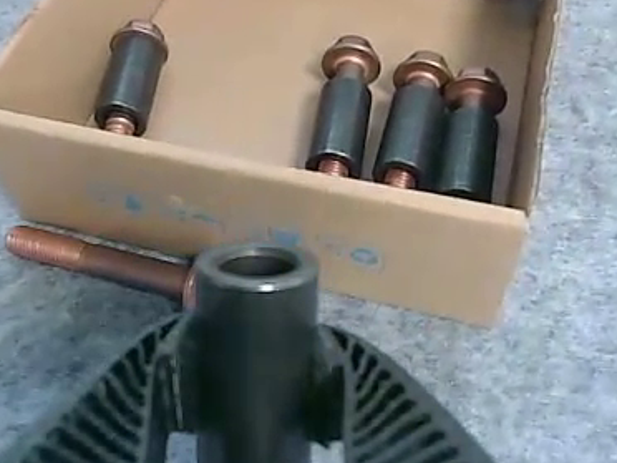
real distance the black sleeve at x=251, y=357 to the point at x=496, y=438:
12 centimeters
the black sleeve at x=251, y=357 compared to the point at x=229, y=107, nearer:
the black sleeve at x=251, y=357
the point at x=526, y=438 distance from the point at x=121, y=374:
13 centimeters
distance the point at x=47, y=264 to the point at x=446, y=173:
13 centimeters
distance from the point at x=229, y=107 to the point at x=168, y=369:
17 centimeters
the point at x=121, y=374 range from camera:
11 centimeters
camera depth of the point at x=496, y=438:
20 centimeters
